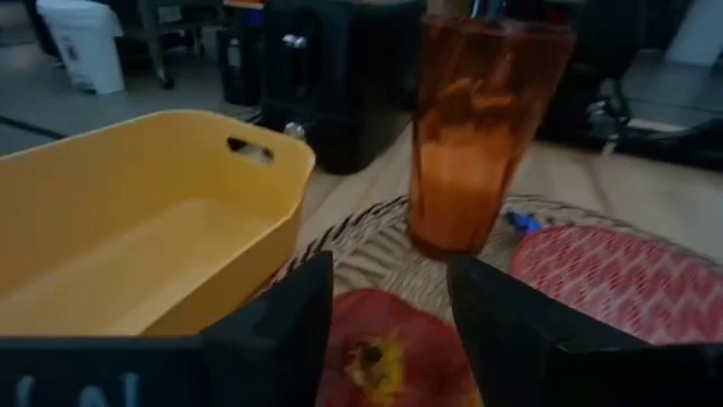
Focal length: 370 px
Q1. Which horizontal direction in the frame leads the cup at (493,62) to the placemat at (377,260)?
A1. left

Q2. To increase the distance from the cup at (493,62), which vertical direction in the image should the gripper take?
A2. down

Q3. Would going 8 in forward leave the gripper's fingertips short of the cup at (493,62)? Answer yes or no.
A3. No.

